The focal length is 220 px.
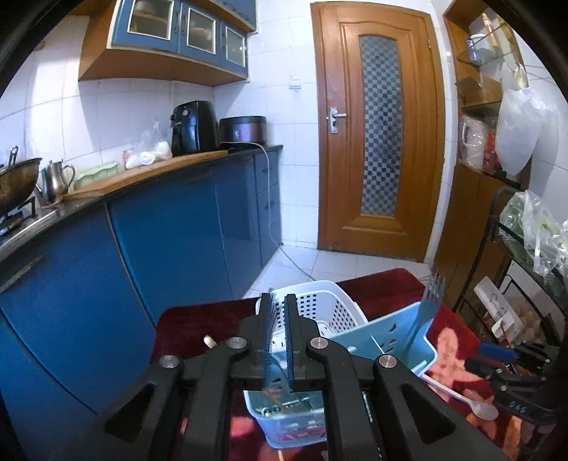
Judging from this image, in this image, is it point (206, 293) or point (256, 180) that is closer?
point (206, 293)

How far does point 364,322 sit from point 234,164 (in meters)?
0.896

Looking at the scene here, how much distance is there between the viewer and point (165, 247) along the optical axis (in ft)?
2.074

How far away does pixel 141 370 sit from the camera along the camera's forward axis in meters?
0.520

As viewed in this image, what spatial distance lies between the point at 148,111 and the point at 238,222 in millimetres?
831

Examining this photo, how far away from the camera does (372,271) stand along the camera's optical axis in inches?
54.93

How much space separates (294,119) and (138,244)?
1.256 m

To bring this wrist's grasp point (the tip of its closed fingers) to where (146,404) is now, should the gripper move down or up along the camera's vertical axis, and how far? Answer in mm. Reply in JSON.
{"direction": "down", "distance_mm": 20}

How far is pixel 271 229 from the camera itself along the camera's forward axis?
1.505 meters

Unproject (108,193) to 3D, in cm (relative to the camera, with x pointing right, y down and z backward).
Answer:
(-39.8, -11.3, -38.4)

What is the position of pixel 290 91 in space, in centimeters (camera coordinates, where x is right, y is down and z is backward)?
(7.0, -102.0, -122.6)

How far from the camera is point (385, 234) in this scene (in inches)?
56.86

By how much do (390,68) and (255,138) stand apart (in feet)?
3.328

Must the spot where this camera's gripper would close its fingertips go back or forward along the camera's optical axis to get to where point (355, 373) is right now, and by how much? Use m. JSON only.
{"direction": "back", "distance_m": 0.069}

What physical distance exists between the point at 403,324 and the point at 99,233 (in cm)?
61.2

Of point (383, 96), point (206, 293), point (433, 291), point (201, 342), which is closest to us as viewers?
point (433, 291)

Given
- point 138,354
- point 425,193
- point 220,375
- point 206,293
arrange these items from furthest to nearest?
point 425,193
point 206,293
point 138,354
point 220,375

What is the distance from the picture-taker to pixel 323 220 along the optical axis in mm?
1555

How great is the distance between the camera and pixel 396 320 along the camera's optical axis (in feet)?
0.634

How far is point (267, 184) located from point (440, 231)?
1.259 meters

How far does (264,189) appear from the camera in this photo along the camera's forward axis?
1319mm

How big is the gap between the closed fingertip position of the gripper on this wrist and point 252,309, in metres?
0.287

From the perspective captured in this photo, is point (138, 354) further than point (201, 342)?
Yes

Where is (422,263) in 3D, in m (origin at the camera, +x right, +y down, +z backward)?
(1.095, 0.159, -1.422)

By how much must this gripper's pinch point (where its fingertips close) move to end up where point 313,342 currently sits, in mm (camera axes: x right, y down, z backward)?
(13, 4, 52)

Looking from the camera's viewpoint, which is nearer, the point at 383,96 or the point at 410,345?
the point at 410,345

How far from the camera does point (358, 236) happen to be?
1.518m
